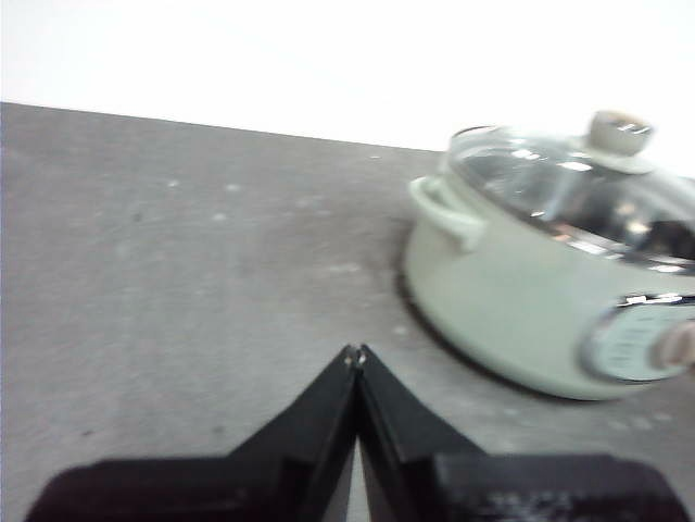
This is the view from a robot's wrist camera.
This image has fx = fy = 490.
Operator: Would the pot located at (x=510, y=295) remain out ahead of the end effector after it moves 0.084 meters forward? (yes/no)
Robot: yes
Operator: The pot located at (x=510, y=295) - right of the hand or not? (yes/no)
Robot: yes
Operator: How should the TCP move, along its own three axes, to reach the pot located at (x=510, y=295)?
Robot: 0.108 meters to the right, 0.070 meters down, 0.198 meters forward
